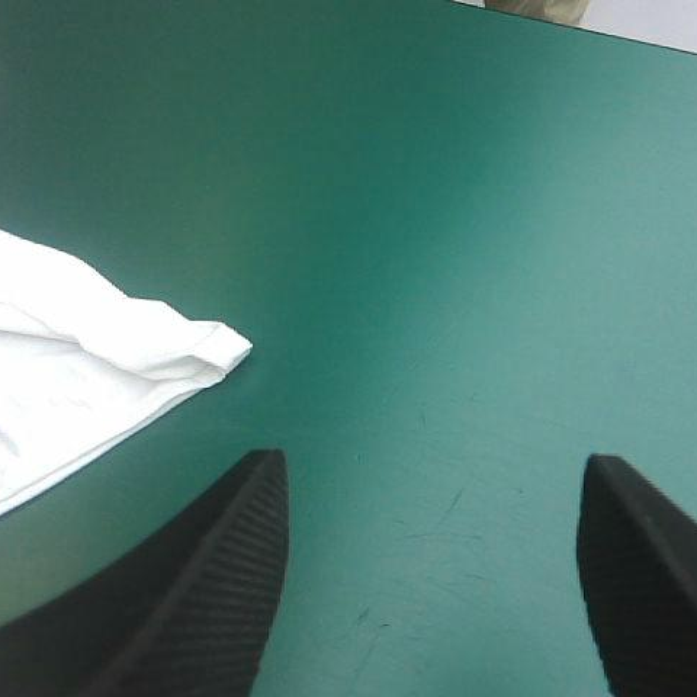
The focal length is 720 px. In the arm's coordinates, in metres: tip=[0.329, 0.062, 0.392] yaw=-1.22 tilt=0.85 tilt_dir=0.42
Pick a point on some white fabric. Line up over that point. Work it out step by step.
White fabric: pixel (73, 363)
Where the gripper would land: (462, 635)
Offset right in the image ≈ -0.259 m
Offset up in the image ≈ 0.164 m
Image right, in the arm's axes = (cos(yaw), sin(yaw)) = (cos(-1.22), sin(-1.22)) = (0.344, -0.939)
Image up, in the arm's axes = (-sin(yaw), cos(yaw)) = (0.939, 0.344)
Move = offset right × image right + offset up × image up = -0.259 × (0.344, -0.939) + 0.164 × (0.939, 0.344) = (0.065, 0.300) m
New position = tip + move = (0.329, 0.062) + (0.065, 0.300) = (0.394, 0.362) m
Distance to move = √(0.065² + 0.300²) = 0.307 m
Already lined up (within 0.02 m)? 0.307 ≥ 0.02, so no
